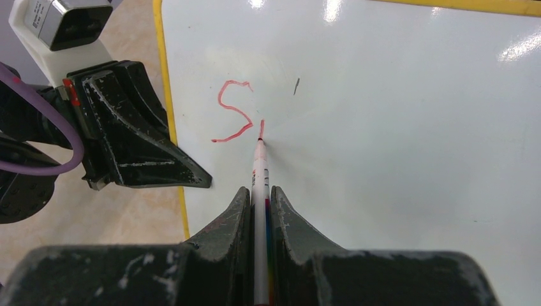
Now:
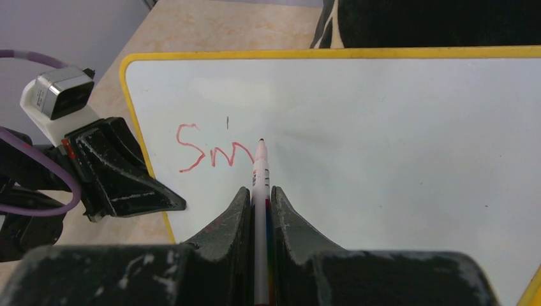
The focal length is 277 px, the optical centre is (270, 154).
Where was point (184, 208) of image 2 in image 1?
[209, 185]
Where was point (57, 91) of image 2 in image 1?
[63, 9]
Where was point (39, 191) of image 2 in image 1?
[27, 142]
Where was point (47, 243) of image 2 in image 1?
[34, 206]
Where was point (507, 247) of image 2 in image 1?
out of view
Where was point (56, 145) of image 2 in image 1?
[55, 86]
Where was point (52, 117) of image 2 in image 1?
[53, 47]
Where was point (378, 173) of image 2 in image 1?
[489, 177]
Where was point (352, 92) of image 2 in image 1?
[496, 64]
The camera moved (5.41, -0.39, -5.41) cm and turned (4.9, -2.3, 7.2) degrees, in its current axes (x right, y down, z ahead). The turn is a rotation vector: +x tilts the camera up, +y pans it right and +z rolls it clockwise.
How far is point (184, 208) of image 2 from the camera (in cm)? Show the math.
Match in image 1: (209, 185)
Lens distortion: small
With the camera's turn undone = (209, 185) rotated by (-4.9, 2.3, -7.2) degrees = (226, 216)
Parallax in x = 226 - 184 = 42 px
Pixels from centre = 226 - 270 = -44 px
Depth = (focal length * move right - pixels from centre * move ahead) / parallax = (277 * 5.41 - (-44) * (-5.41)) / 42 = (1498.57 - 238.04) / 42 = 1260.53 / 42 = 30.0 cm
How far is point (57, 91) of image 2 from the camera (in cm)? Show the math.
Match in image 1: (63, 9)
Lens distortion: small
With the camera's turn undone = (63, 9) rotated by (-4.9, 2.3, -7.2) degrees = (73, 66)
Parallax in y = 66 - 91 = -25 px
Pixels from centre = 66 - 154 = -88 px
Depth = (focal length * move down - pixels from centre * move ahead) / parallax = (277 * (-0.39) - (-88) * (-5.41)) / (-25) = (-108.03 - 476.08) / (-25) = -584.11 / (-25) = 23.4 cm
